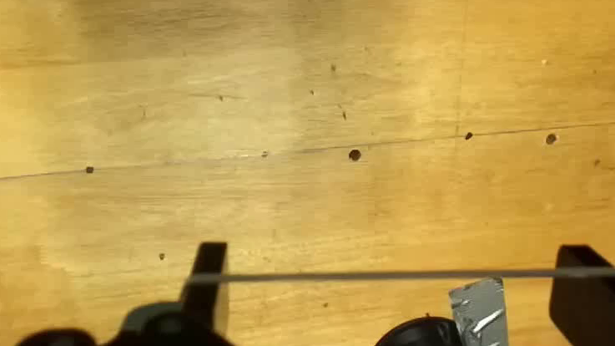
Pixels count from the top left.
Measured from the camera, is point (573, 334) farther than point (298, 206)?
Answer:
no
What distance is point (324, 144) from the camera at? Report lengths in cm.
Answer:
46.2
What's the distance to point (11, 45) from the camera position? Report lengths in cm.
Answer:
39.5
If I'm looking through this camera, how far away is point (596, 145)? Report lengths in cm.
Answer:
50.7
Give me the depth of point (377, 335). Report lengths in cm.
Answer:
53.9
From this vantage point, how far off is point (553, 9)? Report lengths in cm.
Answer:
45.5
